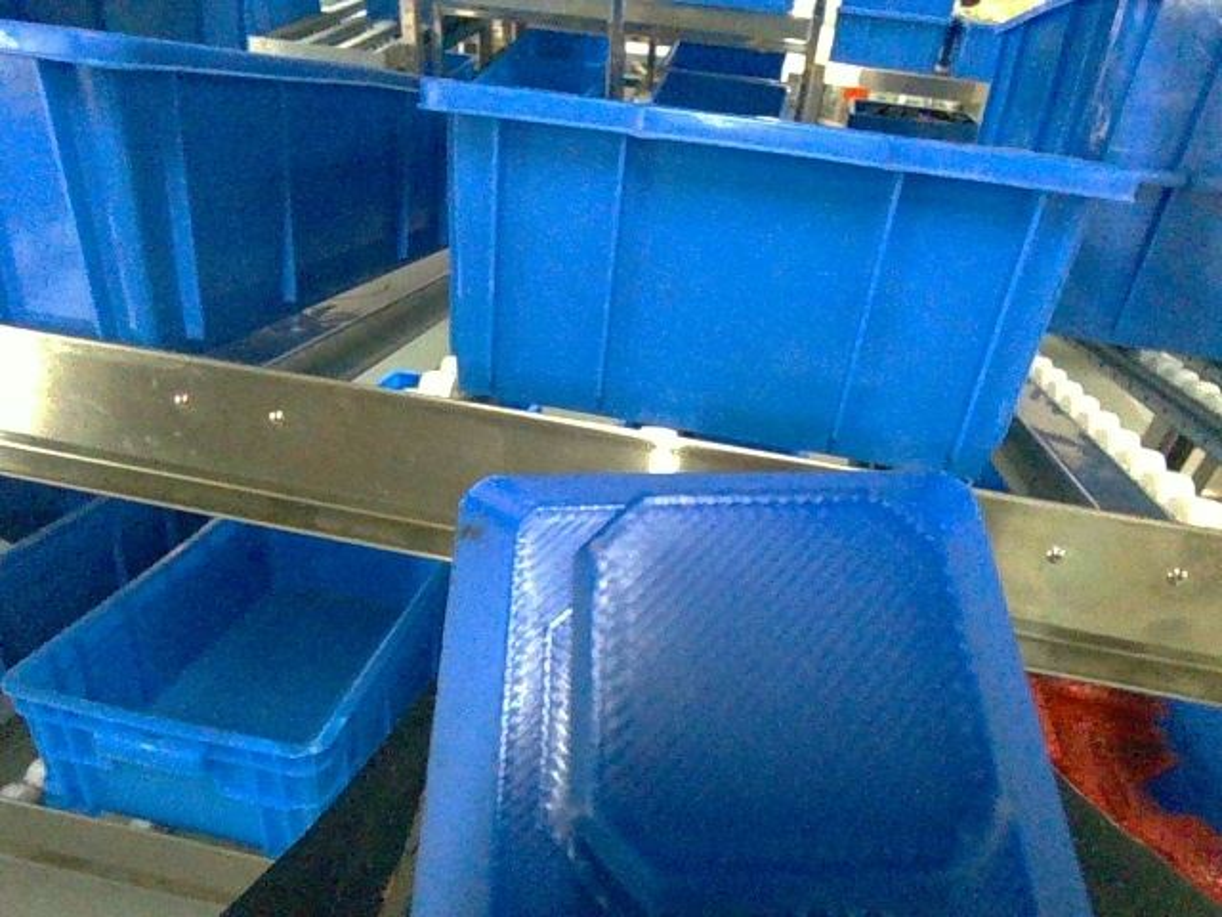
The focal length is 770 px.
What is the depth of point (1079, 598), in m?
0.39
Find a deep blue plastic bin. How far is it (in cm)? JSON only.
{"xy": [180, 205], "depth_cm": 41.2}
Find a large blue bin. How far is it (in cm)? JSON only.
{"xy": [783, 285], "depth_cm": 38.9}
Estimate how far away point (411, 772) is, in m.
0.07
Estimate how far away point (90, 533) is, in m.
0.95
